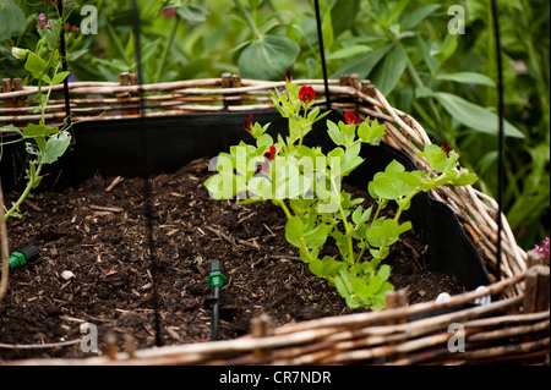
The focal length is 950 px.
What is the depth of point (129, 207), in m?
1.173
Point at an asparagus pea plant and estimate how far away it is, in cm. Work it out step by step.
Pixel: (326, 192)
Endpoints: (245, 128), (397, 239)
Apparent size = sqrt((397 - 245)^2 + (239 - 128)^2) = 188 px
Actual size: about 19.3 cm
Distance = focal length * actual size / apparent size = 950 * 19.3 / 188 = 97.5 cm
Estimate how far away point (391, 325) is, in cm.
83.4
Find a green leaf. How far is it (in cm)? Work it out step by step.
Pixel: (475, 115)
Endpoints: (434, 95), (523, 137)
Apparent size = sqrt((523 - 434)^2 + (137 - 95)^2) = 98 px
Actual size: about 14.1 cm
Distance = focal length * actual size / apparent size = 950 * 14.1 / 98 = 136.7 cm
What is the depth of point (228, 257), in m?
1.092
